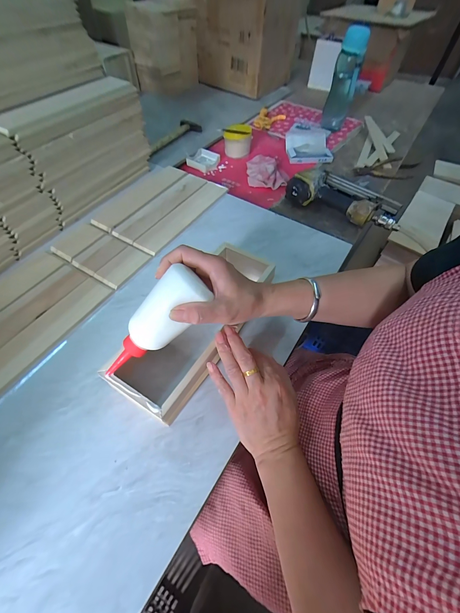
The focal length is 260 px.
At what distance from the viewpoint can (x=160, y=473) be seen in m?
0.307

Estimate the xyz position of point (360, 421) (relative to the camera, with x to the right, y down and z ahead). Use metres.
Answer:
(0.103, 0.091, 0.205)

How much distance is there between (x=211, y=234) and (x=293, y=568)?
0.511 metres

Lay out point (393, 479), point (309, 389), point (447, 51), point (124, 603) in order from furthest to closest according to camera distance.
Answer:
point (447, 51)
point (309, 389)
point (124, 603)
point (393, 479)

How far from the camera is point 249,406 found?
0.311m

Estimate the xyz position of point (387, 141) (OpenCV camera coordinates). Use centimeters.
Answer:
(50.2, -52.6, 82.2)

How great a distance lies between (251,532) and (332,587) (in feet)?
0.498

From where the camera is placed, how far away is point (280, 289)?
326mm

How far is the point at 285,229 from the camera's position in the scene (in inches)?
22.06

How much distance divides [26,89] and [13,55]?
0.145 feet

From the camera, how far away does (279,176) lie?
2.338 feet

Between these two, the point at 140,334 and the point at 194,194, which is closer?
the point at 140,334

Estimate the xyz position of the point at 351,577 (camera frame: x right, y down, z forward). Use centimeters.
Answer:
(10.3, 22.9, 21.7)

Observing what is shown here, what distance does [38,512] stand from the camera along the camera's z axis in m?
0.281

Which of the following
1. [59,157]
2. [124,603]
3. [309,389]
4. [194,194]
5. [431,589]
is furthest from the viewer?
[194,194]

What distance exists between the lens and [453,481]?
133mm

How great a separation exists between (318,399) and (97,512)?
0.976 ft

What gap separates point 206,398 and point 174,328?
0.128 meters

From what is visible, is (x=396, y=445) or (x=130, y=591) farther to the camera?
(x=130, y=591)

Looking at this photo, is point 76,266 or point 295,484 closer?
point 295,484

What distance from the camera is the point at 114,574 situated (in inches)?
10.18

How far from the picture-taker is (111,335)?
0.409 m

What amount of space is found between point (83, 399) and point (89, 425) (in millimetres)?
36
